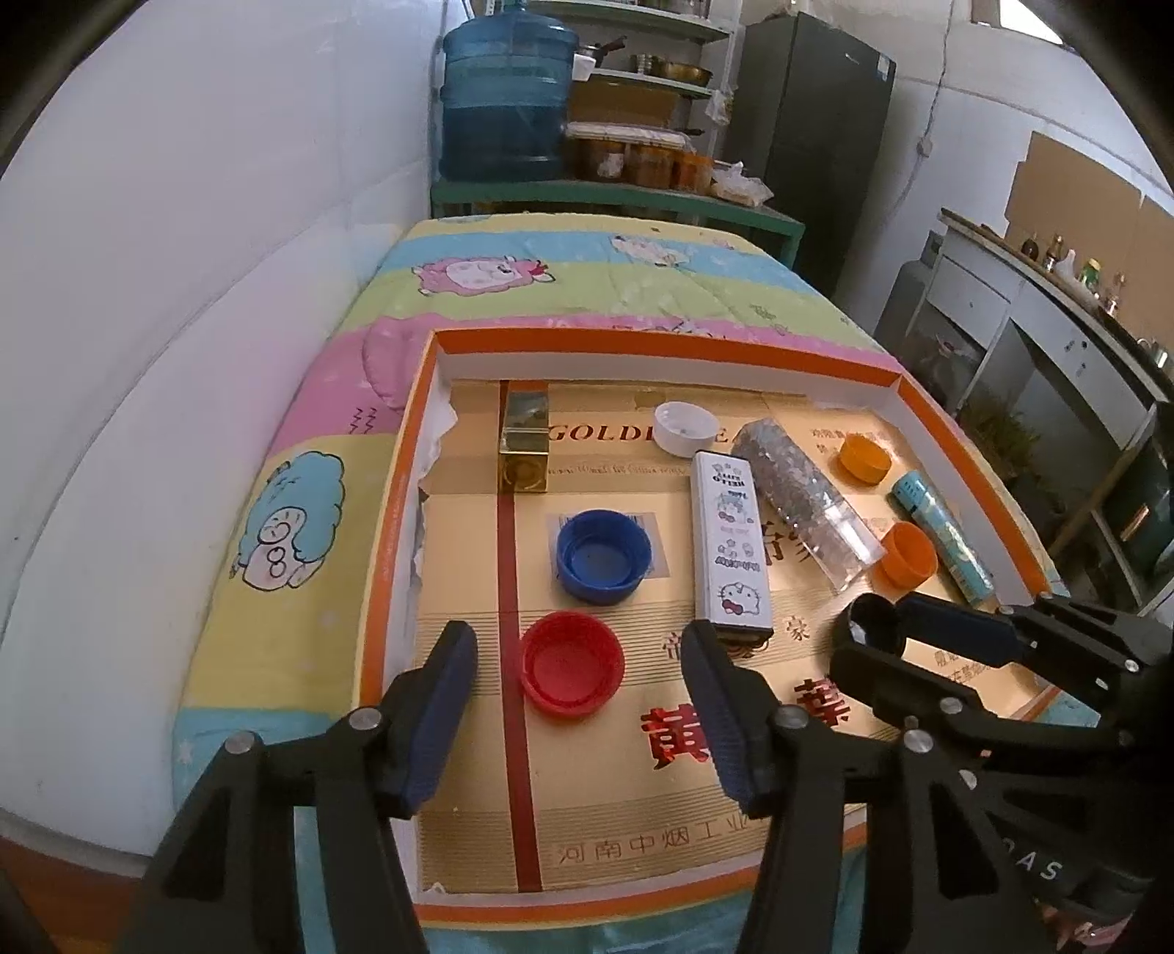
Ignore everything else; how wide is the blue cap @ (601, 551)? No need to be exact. 3 cm
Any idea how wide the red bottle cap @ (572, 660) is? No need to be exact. 3 cm
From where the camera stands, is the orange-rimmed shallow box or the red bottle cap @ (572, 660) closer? The orange-rimmed shallow box
